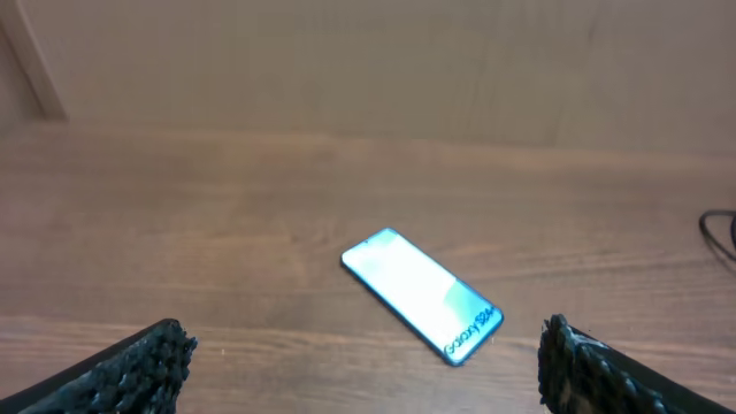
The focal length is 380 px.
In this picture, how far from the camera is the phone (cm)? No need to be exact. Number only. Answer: 34
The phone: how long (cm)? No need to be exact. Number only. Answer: 16
